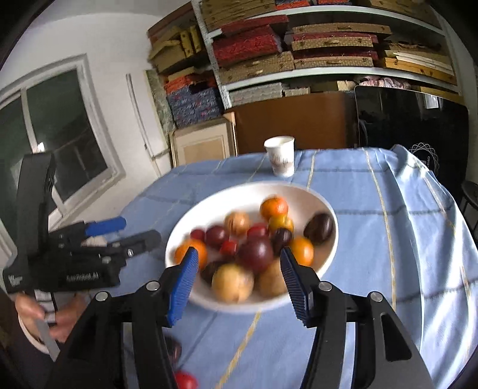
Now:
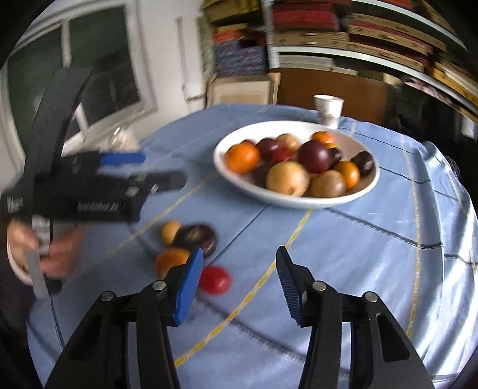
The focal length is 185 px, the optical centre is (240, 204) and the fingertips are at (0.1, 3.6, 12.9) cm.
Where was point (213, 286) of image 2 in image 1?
[183, 387]
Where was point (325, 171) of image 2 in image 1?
[269, 265]
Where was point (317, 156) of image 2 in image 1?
[257, 255]
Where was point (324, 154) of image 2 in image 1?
[264, 249]
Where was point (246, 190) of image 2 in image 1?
[194, 302]
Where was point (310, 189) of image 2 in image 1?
[257, 287]
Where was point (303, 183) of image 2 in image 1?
[247, 286]
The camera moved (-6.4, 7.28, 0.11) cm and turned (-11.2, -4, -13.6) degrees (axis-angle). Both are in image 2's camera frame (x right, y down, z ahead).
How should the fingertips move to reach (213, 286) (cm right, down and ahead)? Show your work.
Same point in image 1: (183, 387)
Lens distortion: too large to triangulate
Estimated depth ≈ 13.7 cm
Right of the camera ≈ -2.2 cm
Down from the camera ≈ 6.6 cm
From the fingertips = (right, down, depth) - fingertips = (-2.2, 6.6, 13.7) - (0.1, 3.6, 12.9) = (-2.3, 3.0, 0.8) cm
If I closed now, would that point be between the fingertips? no
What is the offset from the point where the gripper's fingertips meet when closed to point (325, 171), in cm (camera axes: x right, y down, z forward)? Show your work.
Same point in image 1: (269, 265)
Lens distortion: too large to triangulate
Estimated depth ≈ 19.2 cm
Right of the camera ≈ 9.7 cm
Down from the camera ≈ -3.8 cm
From the fingertips = (right, down, depth) - fingertips = (9.7, -3.8, 19.2) - (0.1, 3.6, 12.9) = (9.6, -7.4, 6.3) cm
If I closed now, would that point be between the fingertips? no
